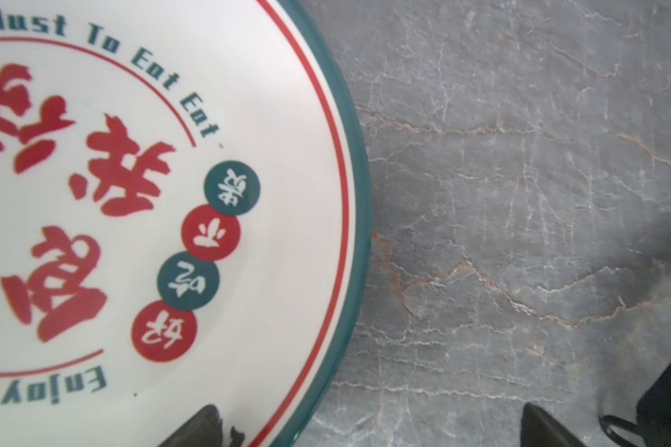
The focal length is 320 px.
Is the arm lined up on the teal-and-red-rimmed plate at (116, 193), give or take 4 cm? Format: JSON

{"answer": false}

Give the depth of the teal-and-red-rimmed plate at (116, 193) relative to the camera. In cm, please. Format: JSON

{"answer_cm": 10.3}

